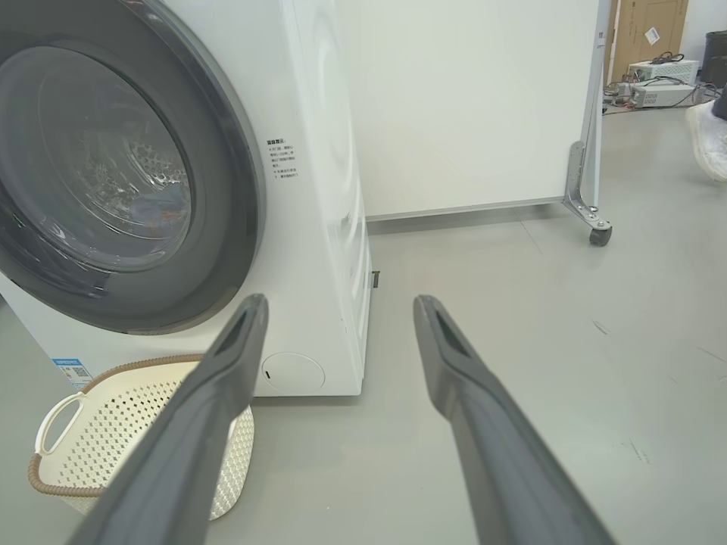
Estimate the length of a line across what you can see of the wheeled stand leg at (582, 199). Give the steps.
Real size: about 25.9 cm
Opposite edges: (569, 158), (597, 245)
Apparent size = sqrt((597 - 569)^2 + (245 - 158)^2) = 91 px
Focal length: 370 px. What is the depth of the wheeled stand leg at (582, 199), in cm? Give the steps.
Depth = focal length * real size / apparent size = 370 * 25.9 / 91 = 105.3 cm
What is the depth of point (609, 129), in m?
1.819
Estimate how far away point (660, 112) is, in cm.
195.0
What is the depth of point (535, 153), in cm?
101.1
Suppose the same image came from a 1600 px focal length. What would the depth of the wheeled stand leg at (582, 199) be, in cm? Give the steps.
Depth = focal length * real size / apparent size = 1600 * 25.9 / 91 = 455.4 cm
